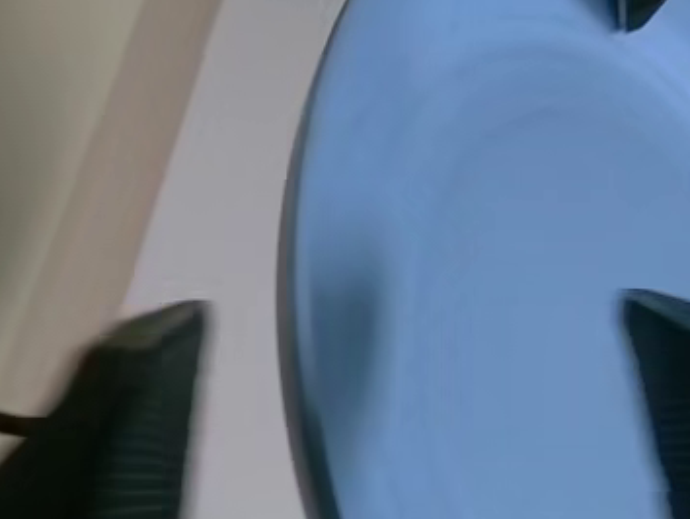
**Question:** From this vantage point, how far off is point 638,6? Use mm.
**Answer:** 179mm

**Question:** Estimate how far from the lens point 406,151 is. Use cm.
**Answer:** 13.4cm

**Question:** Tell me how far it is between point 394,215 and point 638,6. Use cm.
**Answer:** 9.3cm

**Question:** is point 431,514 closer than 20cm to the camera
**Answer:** yes

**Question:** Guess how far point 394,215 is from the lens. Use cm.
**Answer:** 13.0cm

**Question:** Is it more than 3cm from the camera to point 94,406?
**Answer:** yes

